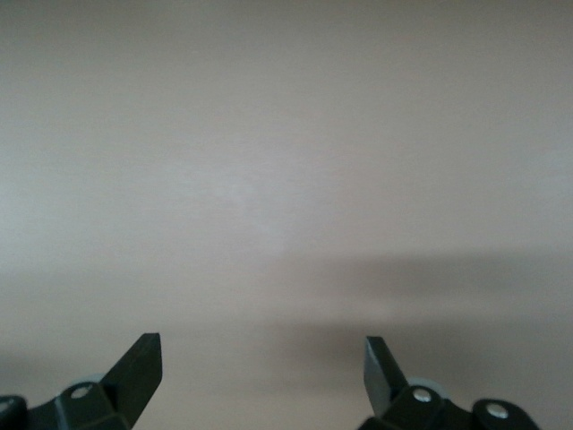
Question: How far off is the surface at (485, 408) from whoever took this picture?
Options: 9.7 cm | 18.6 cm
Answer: 9.7 cm

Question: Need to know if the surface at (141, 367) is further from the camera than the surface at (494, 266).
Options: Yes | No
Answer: No

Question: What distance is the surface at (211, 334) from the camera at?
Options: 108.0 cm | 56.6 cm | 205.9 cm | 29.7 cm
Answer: 29.7 cm

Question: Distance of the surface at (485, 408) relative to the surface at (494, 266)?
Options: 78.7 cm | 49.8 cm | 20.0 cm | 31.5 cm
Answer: 20.0 cm

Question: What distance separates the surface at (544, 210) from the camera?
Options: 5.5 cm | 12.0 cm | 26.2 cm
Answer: 26.2 cm

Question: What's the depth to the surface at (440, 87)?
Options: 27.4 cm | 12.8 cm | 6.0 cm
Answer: 27.4 cm

